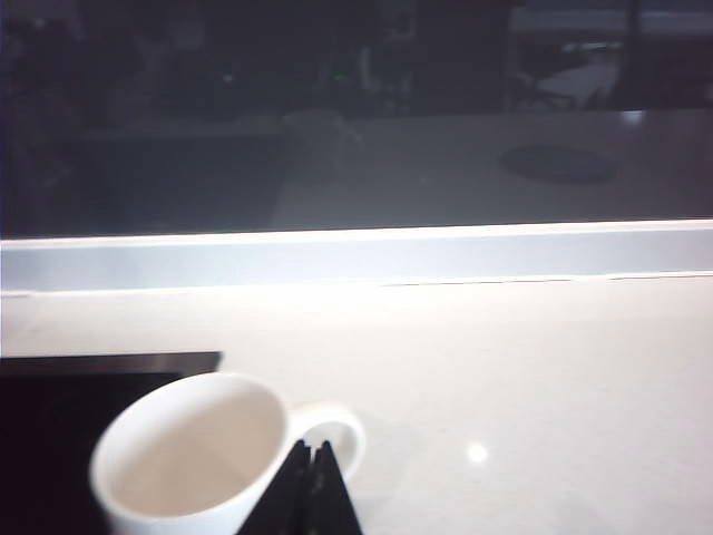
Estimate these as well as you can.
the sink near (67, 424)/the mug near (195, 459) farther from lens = the sink
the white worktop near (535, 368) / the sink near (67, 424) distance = 34.6 cm
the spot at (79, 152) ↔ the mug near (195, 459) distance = 34.6 cm
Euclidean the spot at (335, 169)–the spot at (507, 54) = 18.3 cm
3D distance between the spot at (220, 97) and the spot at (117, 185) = 13.7 cm
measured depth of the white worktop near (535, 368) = 39.9 cm
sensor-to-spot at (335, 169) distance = 48.9 cm
